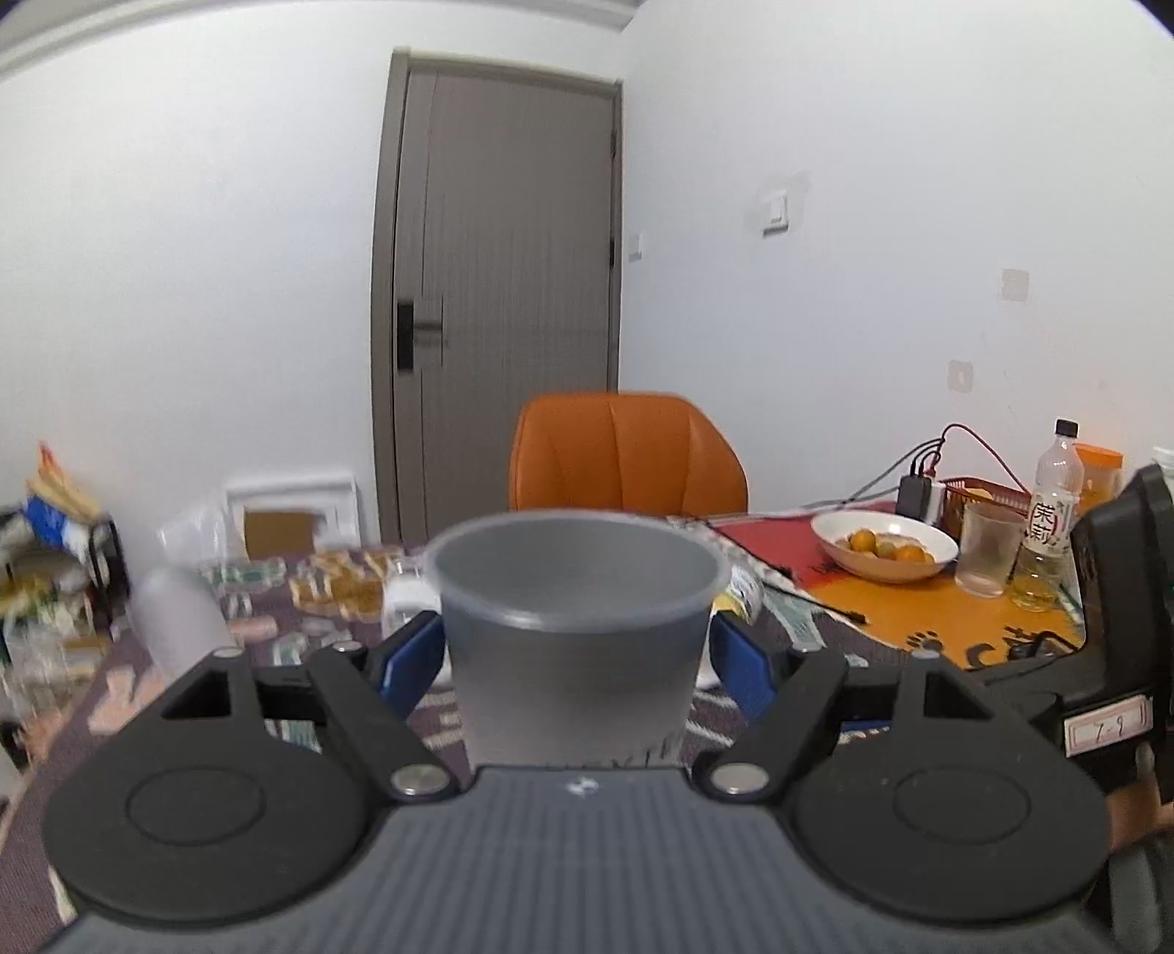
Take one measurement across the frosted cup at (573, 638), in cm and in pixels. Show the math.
Real span ≈ 6.1 cm
Endpoints: (447, 639), (704, 638)
Span in the image = √((704 − 447)² + (639 − 638)²) = 257 px
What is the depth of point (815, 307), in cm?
107.7
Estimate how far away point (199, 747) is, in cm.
5.4
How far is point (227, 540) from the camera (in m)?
1.421
